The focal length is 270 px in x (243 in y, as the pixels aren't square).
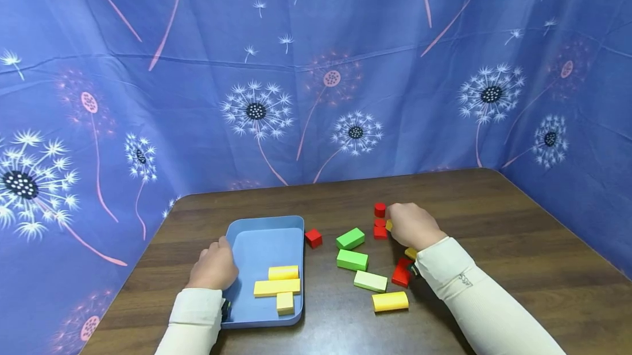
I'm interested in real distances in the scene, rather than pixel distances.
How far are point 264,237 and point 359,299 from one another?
0.27 meters

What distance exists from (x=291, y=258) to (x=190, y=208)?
400 millimetres

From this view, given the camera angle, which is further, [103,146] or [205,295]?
[103,146]

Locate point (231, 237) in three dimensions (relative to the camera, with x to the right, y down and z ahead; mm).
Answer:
(-210, 165, 671)

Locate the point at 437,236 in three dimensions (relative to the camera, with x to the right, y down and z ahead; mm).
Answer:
(206, 111, 459)

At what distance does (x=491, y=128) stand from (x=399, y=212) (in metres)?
0.50

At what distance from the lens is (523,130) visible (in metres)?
0.79

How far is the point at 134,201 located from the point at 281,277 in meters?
0.40

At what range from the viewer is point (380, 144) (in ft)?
2.56

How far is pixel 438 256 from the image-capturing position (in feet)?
1.37

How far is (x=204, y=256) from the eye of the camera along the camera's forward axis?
0.55 meters

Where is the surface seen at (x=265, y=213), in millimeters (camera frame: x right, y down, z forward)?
(-140, 111, 740)

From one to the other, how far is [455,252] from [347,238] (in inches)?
9.46

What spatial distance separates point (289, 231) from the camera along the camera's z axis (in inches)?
25.76

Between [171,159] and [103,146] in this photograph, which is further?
[171,159]

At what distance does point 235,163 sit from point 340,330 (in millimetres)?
535

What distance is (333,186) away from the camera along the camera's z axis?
33.57 inches

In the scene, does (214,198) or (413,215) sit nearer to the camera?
(413,215)

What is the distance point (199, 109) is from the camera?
66.0 centimetres

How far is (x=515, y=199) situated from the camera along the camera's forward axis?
72.4cm

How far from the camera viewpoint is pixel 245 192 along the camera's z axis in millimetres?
868

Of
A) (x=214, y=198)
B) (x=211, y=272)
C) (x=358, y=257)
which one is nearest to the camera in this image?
(x=211, y=272)

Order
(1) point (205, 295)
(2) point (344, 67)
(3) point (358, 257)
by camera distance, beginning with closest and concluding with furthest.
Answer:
1. (1) point (205, 295)
2. (3) point (358, 257)
3. (2) point (344, 67)
